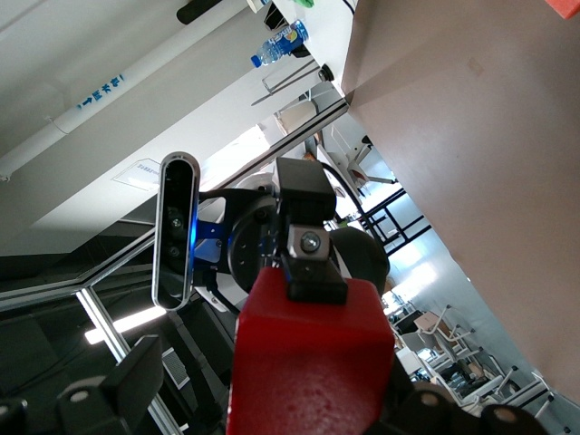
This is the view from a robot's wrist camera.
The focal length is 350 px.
(1) The spot at pixel 140,169 closer than 2.2 m to the lens? (yes/no)
Solution: No
(2) What's the depth to the spot at pixel 296,391? Use m. Leave out the unit.
Solution: 0.11
(3) Looking at this photo, what's the depth of the spot at pixel 194,92? Use m. Leave out the unit.
Solution: 2.54
(4) What's farther from the viewpoint: the spot at pixel 285,35 or the spot at pixel 138,103?
Solution: spot at pixel 138,103
(5) Find the depth of the spot at pixel 22,203. Use m. Leave out the unit.
Solution: 2.58
